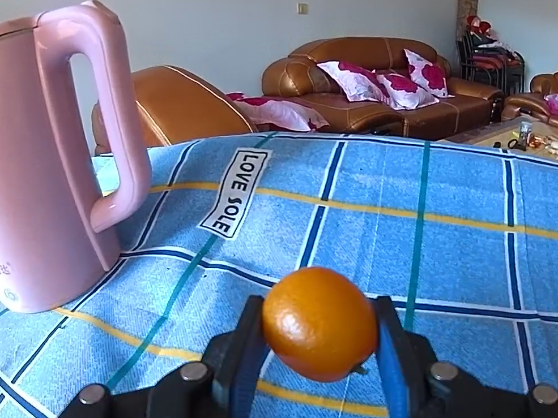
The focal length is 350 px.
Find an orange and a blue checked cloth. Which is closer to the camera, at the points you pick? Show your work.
Orange: at (320, 327), depth ≈ 9.5 cm
Blue checked cloth: at (499, 254), depth ≈ 24.2 cm
Comparison: 9.5 < 24.2
Answer: orange
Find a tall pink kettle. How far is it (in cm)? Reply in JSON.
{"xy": [37, 215], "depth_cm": 18.4}
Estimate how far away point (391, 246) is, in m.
0.25
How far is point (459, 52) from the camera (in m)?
3.37
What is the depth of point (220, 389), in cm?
7.2
